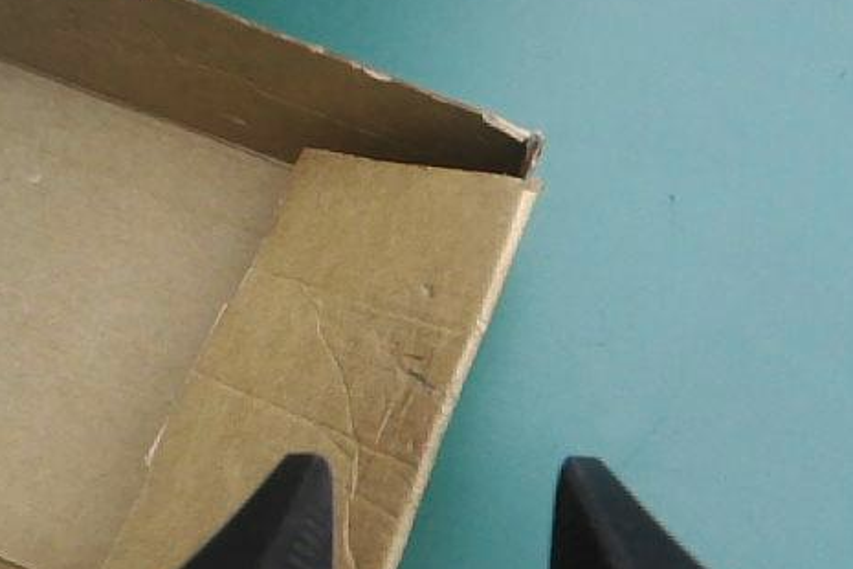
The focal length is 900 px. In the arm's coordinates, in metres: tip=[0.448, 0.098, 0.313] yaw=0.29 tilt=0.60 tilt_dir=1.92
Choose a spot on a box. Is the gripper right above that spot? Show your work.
Box: pixel (169, 250)
Going straight down, the gripper lands at: (450, 510)
Error right in the picture ≈ -0.113 m
Error up in the picture ≈ 0.097 m
Picture right, in the arm's axes = (cos(yaw), sin(yaw)) = (cos(0.29), sin(0.29)) = (0.958, 0.286)
Picture up, in the arm's axes = (-sin(yaw), cos(yaw)) = (-0.286, 0.958)
Move = error right * picture right + error up * picture up = -0.113 * (0.958, 0.286) + 0.097 * (-0.286, 0.958) = (-0.136, 0.061) m
Target = tip + move = (0.448, 0.098) + (-0.136, 0.061) = (0.312, 0.159) m
Length of the move = sqrt((-0.136)^2 + 0.061^2) = 0.149 m
Lined up (within 0.02 m)? 0.149 >= 0.02, so no
